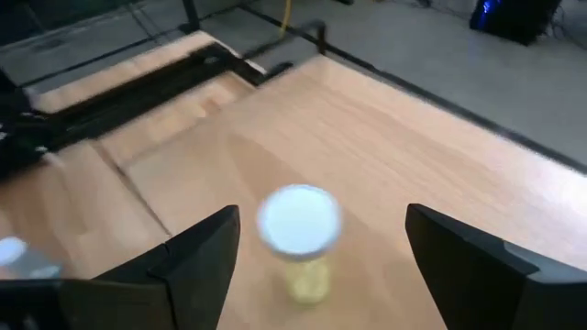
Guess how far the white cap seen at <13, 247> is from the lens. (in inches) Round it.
~11 in.
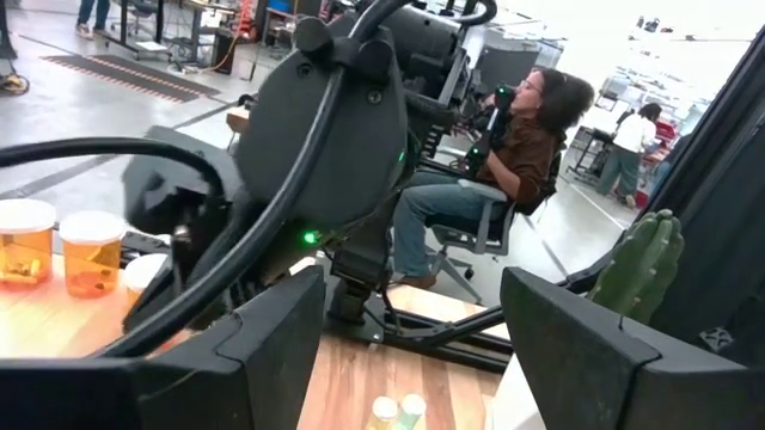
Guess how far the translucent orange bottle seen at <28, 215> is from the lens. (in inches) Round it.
~12 in.
